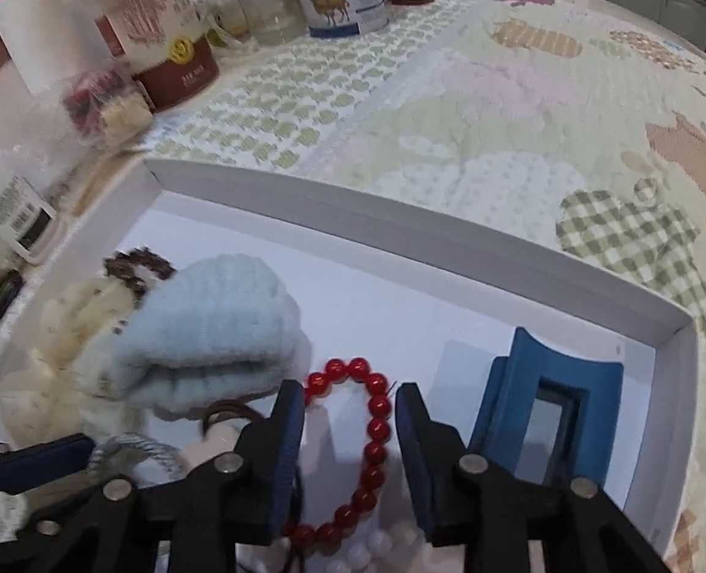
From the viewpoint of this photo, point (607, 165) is 197 millimeters away.
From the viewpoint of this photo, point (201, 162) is 203 millimeters away.
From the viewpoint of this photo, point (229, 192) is 212 millimeters away.
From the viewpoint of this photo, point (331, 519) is 121 millimeters away.
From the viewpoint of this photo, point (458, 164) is 213 millimeters away.
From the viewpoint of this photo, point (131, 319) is 134 millimeters away.
